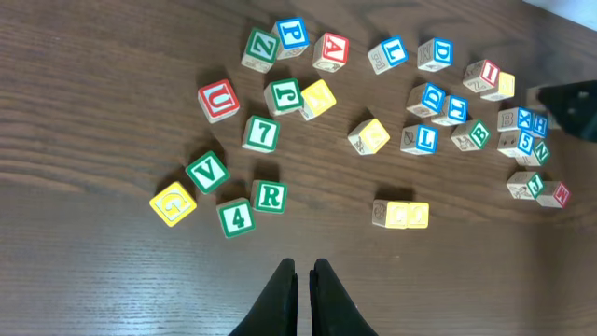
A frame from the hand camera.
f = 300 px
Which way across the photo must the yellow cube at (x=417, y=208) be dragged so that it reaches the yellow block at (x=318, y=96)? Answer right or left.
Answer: Left.
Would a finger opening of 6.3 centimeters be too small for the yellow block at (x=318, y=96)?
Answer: No.
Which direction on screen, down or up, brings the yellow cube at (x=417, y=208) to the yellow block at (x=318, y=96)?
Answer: Up.
